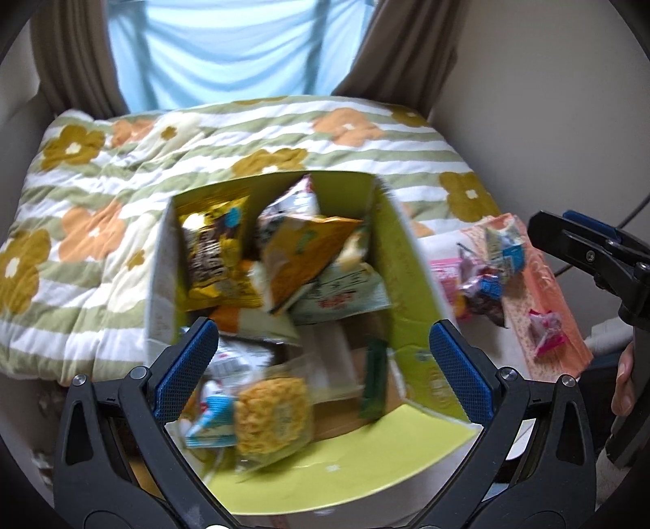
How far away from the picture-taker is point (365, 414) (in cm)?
22.4

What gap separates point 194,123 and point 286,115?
14.32 inches

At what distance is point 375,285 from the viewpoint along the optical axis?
0.282 m

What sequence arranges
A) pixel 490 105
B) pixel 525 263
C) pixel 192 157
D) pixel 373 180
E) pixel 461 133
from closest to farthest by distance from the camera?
1. pixel 373 180
2. pixel 525 263
3. pixel 192 157
4. pixel 490 105
5. pixel 461 133

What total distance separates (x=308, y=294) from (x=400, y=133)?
949 mm

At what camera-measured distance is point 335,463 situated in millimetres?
174

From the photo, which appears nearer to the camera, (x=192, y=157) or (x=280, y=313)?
(x=280, y=313)

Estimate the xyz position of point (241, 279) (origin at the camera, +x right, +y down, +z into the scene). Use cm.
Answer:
(-7.8, 2.8, 22.7)

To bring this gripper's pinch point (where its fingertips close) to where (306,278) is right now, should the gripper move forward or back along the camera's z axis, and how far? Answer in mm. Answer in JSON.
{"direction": "forward", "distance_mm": 100}

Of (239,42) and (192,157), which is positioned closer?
(192,157)

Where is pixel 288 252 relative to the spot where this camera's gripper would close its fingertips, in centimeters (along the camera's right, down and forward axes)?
(-3.2, -3.2, 9.5)

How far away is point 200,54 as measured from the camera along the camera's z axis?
84.3 centimetres

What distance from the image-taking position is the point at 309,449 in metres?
0.205

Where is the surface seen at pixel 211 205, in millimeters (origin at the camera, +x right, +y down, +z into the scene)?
(-118, -47, 241)

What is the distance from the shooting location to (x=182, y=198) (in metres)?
0.237

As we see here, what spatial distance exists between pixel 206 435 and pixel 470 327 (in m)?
0.377

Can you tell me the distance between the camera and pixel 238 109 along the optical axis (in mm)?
864

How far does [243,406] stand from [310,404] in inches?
2.96

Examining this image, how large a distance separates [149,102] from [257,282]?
1.396m

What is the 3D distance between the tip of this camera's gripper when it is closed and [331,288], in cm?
13.9

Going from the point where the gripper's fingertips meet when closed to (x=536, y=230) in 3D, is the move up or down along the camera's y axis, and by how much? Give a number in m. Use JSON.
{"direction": "up", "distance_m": 0.044}

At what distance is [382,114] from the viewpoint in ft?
3.395

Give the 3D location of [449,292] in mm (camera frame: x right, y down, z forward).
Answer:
(160, 55, 288)

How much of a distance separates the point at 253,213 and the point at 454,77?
1.358 metres

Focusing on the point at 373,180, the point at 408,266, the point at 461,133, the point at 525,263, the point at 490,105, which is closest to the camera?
the point at 408,266

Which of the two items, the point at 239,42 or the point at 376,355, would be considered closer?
the point at 376,355

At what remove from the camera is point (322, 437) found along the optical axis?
0.224 meters
